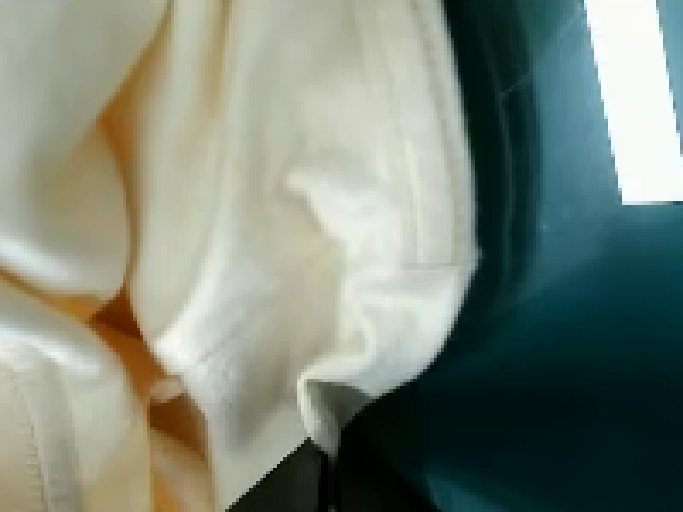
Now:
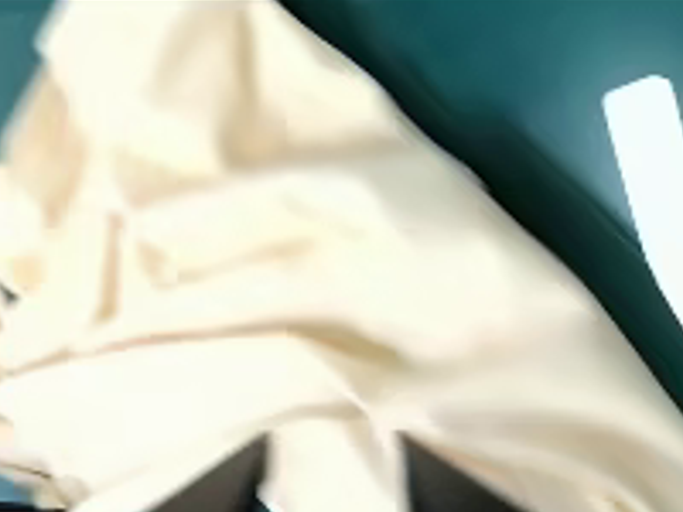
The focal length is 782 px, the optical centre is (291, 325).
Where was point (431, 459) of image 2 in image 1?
on the gripper
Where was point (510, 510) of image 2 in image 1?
on the gripper
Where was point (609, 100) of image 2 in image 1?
out of view
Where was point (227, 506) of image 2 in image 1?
on the gripper
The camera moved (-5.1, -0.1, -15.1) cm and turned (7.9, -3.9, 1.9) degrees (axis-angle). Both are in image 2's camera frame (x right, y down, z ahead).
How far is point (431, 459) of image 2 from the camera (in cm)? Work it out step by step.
Same point in image 1: it moves with the camera, so can't triangulate
Depth by eye ~ 14.5 cm
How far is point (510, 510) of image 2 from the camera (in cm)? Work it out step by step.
Same point in image 1: it moves with the camera, so can't triangulate
Depth by eye ~ 12.2 cm
